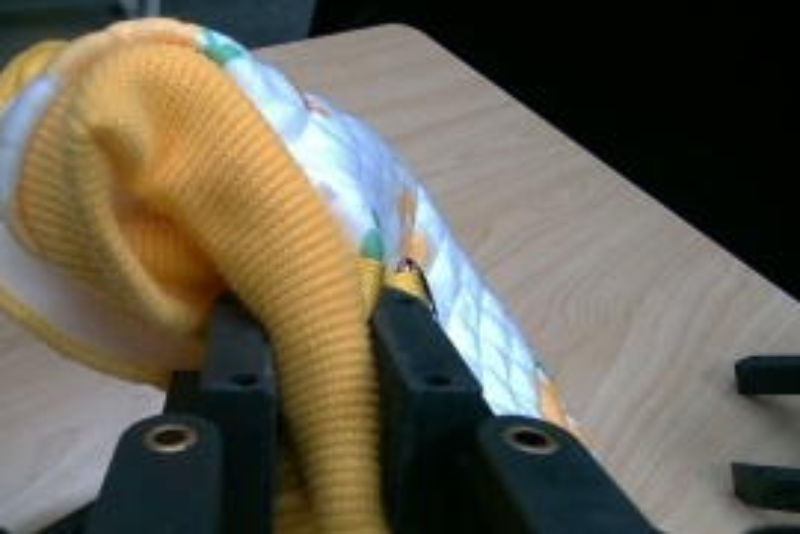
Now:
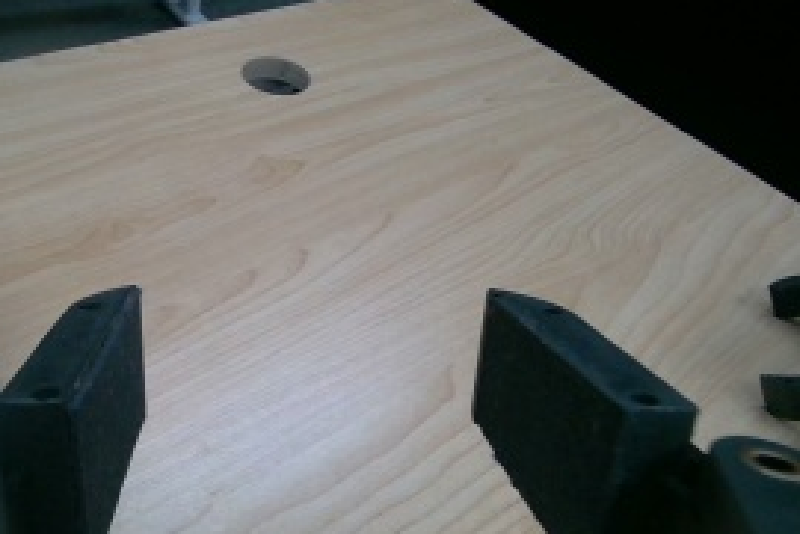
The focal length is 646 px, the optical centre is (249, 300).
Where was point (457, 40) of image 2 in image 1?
[430, 90]
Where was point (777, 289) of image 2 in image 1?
[741, 367]
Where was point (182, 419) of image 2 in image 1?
hidden
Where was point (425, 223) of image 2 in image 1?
hidden
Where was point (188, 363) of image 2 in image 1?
hidden
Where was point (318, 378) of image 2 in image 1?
hidden
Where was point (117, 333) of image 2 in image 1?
on the gripper
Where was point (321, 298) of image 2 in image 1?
hidden
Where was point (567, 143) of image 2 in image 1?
[539, 206]
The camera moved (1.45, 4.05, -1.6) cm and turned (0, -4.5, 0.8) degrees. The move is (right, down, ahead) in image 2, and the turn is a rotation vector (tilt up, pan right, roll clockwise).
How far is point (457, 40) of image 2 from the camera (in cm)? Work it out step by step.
In image 1: (430, 90)
Lens distortion: small
With the camera's turn undone = (430, 90) rotated by (0, 4.5, -0.8) degrees = (483, 82)
Disparity in y = 82 - 40 = 42 px
Pixels from centre = 82 - 300 = -218 px
Depth = (focal length * move down - pixels from centre * move ahead) / disparity = (646 * 4.05 - (-218) * (-1.6)) / 42 = (2616.3 - 348.8) / 42 = 2267.5 / 42 = 54.0 cm
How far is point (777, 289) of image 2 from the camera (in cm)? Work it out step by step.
In image 1: (741, 367)
Lens distortion: small
With the camera's turn undone = (741, 367) rotated by (0, 4.5, -0.8) degrees = (827, 364)
Disparity in y = 364 - 289 = 75 px
Pixels from centre = 364 - 300 = 64 px
Depth = (focal length * move down - pixels from centre * move ahead) / disparity = (646 * 4.05 - 64 * (-1.6)) / 75 = (2616.3 - (-102.4)) / 75 = 2718.7 / 75 = 36.2 cm
